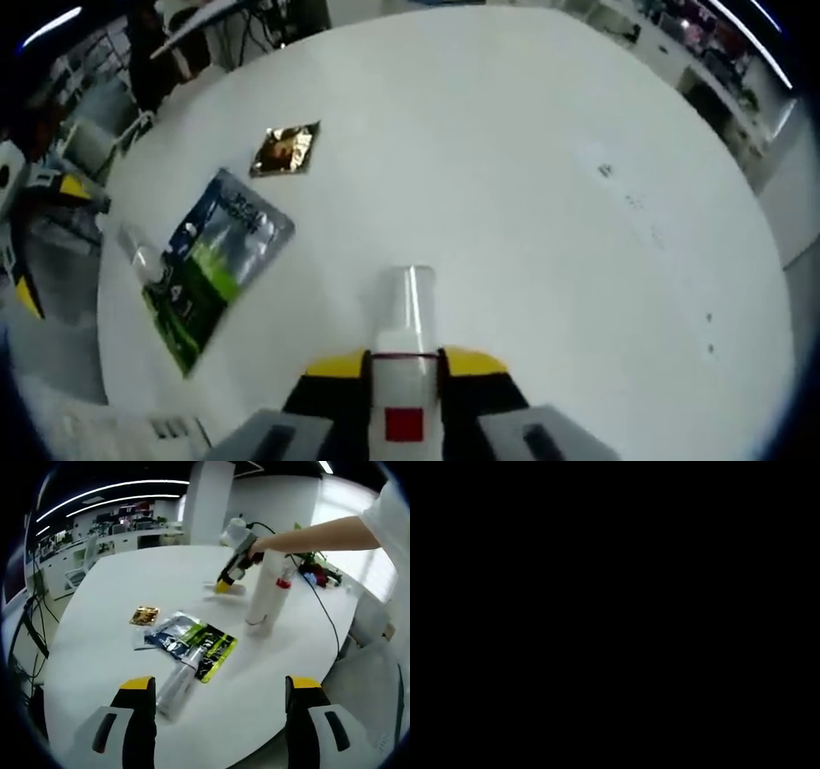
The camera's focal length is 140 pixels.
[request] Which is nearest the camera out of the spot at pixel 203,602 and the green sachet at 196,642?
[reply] The green sachet at 196,642.
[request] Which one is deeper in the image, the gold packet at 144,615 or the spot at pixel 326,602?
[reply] The spot at pixel 326,602.
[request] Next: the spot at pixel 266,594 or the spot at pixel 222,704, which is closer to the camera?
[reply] The spot at pixel 222,704.
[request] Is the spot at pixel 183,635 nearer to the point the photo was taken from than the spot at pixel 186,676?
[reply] Nope.
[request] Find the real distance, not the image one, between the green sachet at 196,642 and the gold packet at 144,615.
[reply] 15.1 centimeters.
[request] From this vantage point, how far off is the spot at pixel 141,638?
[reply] 26.5 centimeters.
